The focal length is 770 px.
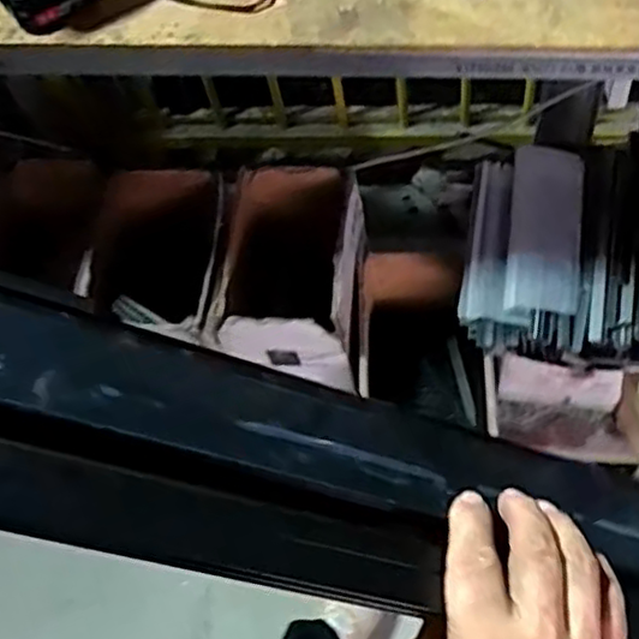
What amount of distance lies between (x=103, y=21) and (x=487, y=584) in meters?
0.860

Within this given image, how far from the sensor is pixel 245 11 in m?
0.958

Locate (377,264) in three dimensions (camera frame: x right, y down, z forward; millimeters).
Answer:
(109, -99, 1399)

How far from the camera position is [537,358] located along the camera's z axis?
1.231 meters

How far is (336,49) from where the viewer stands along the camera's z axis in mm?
898

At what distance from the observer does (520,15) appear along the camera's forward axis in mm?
866

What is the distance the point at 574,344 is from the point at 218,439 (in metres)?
0.873

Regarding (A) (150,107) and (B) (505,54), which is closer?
(B) (505,54)

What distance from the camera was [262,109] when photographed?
1880mm

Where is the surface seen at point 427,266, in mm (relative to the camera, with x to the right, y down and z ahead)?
(198, -97, 1389)

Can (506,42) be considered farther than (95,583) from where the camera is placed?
No

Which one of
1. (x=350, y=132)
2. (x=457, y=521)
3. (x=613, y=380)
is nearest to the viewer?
(x=457, y=521)

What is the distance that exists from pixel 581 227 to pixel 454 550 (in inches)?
36.51

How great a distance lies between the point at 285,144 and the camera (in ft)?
6.305

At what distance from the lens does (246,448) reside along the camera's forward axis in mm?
376

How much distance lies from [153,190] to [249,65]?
55.2 cm

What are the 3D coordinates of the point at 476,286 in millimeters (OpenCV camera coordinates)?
(247, -52, 1188)

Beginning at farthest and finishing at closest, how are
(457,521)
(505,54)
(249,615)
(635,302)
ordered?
(249,615), (635,302), (505,54), (457,521)

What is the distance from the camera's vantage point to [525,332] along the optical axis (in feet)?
3.836

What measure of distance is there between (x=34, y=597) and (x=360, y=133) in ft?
4.006

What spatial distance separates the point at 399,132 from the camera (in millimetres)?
1850

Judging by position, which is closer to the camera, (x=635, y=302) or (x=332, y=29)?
(x=332, y=29)

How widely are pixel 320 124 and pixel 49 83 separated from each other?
0.645 meters
